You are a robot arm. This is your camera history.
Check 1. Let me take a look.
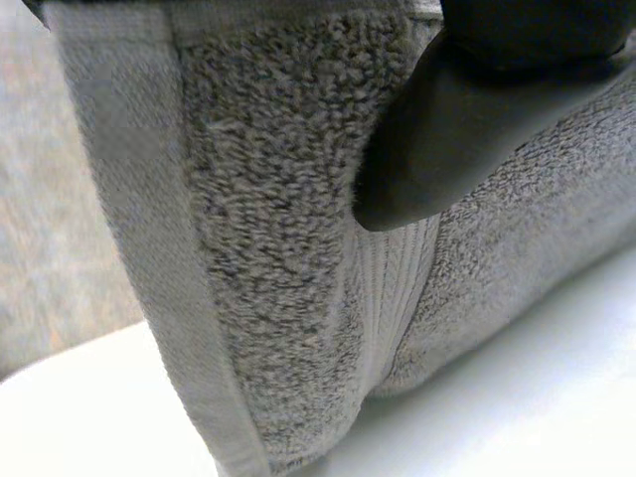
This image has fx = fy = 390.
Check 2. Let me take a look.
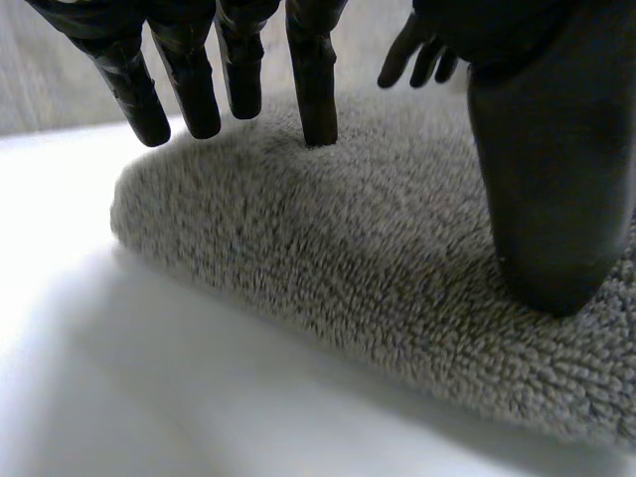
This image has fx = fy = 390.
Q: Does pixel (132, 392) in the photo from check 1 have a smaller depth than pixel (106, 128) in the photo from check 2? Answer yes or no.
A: yes
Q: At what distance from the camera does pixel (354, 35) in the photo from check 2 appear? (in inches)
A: 34.3 inches
